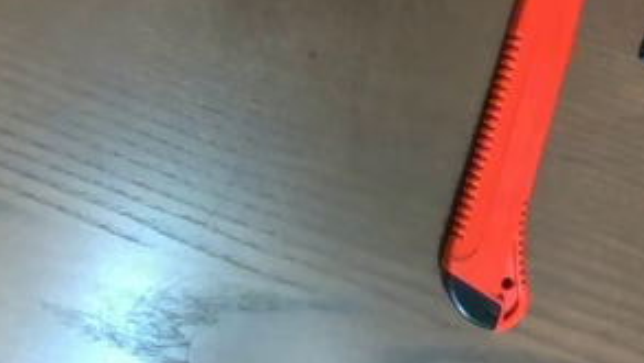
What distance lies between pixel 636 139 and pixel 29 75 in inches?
9.69

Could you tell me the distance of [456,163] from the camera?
29.4 centimetres

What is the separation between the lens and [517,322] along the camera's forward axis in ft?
0.968

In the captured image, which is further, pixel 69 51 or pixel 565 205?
pixel 565 205

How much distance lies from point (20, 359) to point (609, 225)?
0.252 meters

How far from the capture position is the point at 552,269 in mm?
307

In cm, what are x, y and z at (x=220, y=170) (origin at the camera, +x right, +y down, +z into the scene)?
(-4.1, -0.5, 28.5)

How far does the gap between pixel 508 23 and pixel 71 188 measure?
0.610ft

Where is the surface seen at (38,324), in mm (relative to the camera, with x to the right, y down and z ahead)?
(-116, 58, 291)

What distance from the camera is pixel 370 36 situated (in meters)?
0.280

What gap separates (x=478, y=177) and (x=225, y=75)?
0.351 ft

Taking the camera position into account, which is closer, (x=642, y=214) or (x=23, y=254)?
(x=23, y=254)

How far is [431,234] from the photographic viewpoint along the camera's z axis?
0.299 metres

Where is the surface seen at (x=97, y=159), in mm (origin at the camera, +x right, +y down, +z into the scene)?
(-89, -9, 280)

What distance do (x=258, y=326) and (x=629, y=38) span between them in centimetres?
19.2

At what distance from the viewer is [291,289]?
298mm

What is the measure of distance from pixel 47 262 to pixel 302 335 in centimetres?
10.9

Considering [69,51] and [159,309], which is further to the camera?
[159,309]

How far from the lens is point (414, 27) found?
0.923 feet

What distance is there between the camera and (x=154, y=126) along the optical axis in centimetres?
27.9

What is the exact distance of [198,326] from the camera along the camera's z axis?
0.977 ft
